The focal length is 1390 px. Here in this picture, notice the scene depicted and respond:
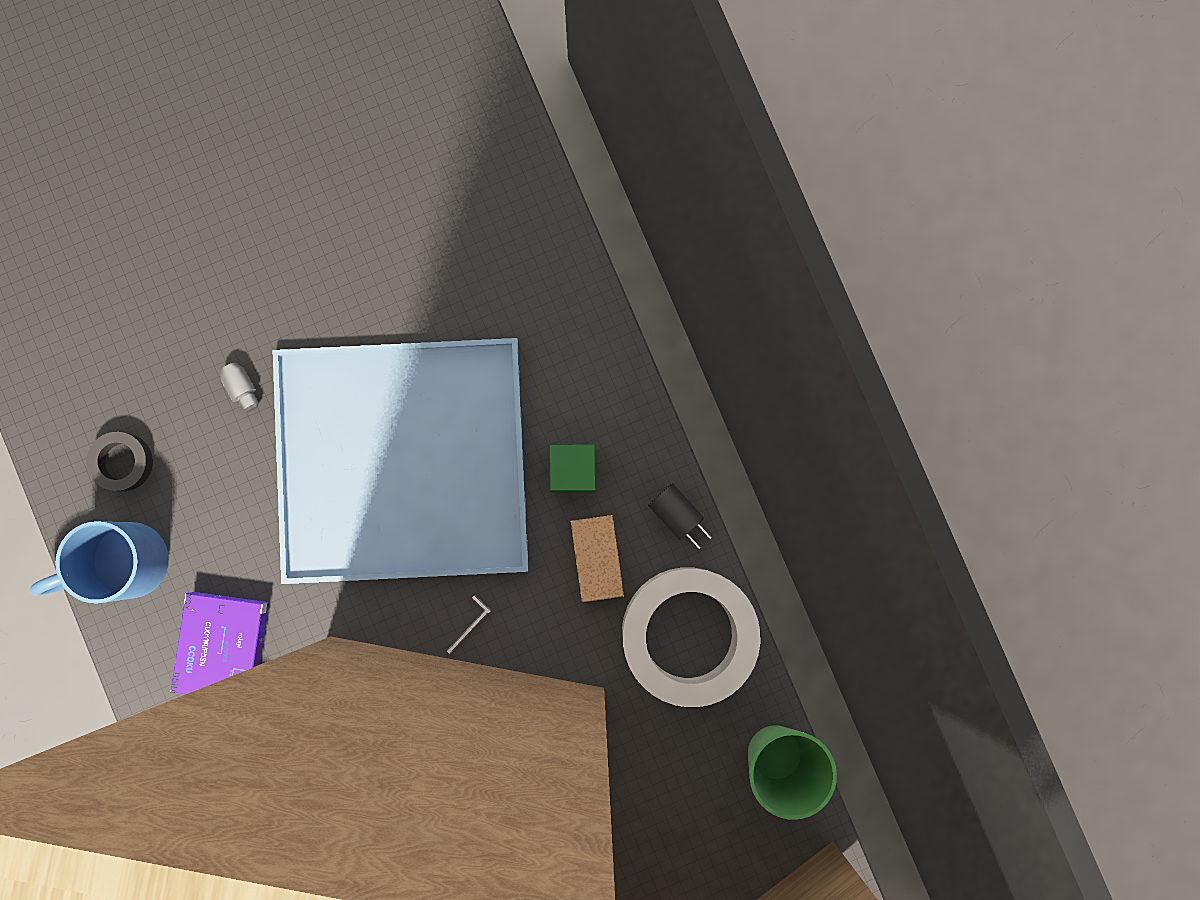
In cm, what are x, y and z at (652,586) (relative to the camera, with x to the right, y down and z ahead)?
(4.4, 11.3, 115.5)

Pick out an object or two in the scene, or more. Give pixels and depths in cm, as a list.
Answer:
- box (217, 639): 117.4 cm

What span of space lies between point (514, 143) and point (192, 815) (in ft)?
2.684

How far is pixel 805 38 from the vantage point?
208.7cm

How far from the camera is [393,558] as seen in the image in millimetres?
1201

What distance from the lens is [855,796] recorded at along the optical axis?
202.2 centimetres

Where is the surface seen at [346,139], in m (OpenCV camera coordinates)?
(-0.223, -0.273, 1.225)

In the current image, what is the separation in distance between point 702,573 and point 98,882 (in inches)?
29.53

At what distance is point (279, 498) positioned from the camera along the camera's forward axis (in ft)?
3.918

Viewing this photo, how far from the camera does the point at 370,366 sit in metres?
1.210

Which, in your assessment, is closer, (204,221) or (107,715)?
(204,221)

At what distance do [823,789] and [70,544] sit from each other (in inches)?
25.14

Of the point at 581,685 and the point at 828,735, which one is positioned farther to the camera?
the point at 828,735

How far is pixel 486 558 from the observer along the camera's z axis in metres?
1.201

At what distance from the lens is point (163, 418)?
121.0 centimetres

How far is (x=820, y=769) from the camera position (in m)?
1.125

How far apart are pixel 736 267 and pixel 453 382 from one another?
14.28 inches
